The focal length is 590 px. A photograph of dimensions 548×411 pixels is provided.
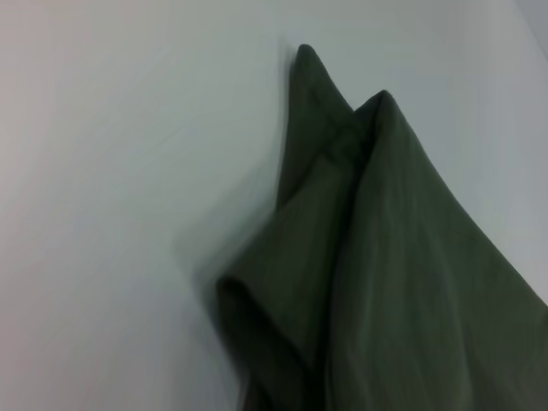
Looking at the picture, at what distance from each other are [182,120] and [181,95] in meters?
0.012

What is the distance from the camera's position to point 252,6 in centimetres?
29.3

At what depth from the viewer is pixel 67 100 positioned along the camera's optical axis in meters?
0.181

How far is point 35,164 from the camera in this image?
0.540 ft

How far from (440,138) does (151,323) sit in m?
0.334

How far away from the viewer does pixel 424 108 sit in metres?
0.450

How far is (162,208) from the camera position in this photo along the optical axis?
7.82 inches

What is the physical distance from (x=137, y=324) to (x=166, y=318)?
12 millimetres

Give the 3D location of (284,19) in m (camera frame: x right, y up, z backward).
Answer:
(0.005, 0.098, -0.316)

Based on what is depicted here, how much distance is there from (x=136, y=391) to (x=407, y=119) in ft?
0.990

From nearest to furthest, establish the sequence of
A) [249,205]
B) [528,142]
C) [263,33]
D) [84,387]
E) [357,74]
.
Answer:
[84,387] < [249,205] < [263,33] < [357,74] < [528,142]

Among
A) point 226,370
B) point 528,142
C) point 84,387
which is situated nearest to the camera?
point 84,387

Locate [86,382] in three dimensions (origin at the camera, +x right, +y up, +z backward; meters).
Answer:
(-0.050, -0.047, -0.155)

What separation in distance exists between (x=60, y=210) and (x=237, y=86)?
0.382ft

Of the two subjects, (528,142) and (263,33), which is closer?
(263,33)

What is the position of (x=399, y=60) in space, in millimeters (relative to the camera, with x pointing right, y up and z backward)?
(92, 106, -440)

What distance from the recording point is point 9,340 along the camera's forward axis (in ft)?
0.468

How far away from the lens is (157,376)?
0.174 m

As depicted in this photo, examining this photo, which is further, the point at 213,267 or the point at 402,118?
the point at 402,118

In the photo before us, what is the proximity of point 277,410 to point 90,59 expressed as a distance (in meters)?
0.133

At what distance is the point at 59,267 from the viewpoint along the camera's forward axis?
0.160 m

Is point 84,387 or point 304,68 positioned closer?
point 84,387

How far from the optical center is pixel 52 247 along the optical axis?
0.526 feet
